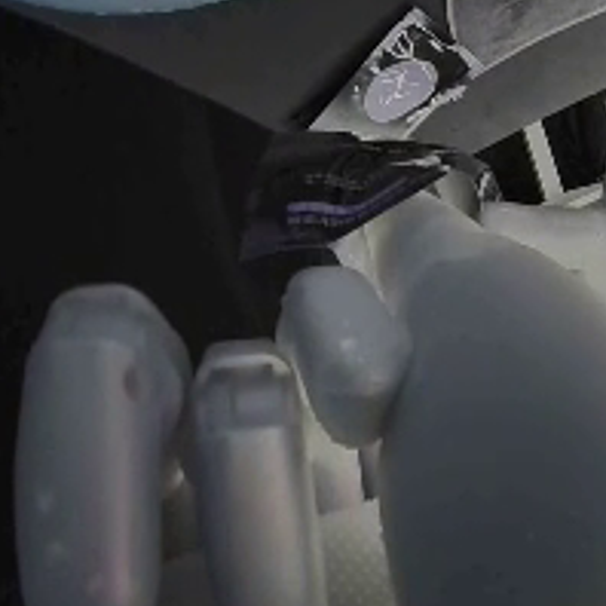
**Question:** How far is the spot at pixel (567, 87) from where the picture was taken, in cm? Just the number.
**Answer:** 48.0

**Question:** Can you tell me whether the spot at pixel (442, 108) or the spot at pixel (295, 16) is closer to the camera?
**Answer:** spot at pixel (295, 16)

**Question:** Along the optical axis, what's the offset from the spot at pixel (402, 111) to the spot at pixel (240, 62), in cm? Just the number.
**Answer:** -9.4

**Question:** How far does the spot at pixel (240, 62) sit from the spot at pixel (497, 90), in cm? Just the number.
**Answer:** 34.0

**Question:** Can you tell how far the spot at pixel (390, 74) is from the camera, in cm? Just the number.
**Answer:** 38.6

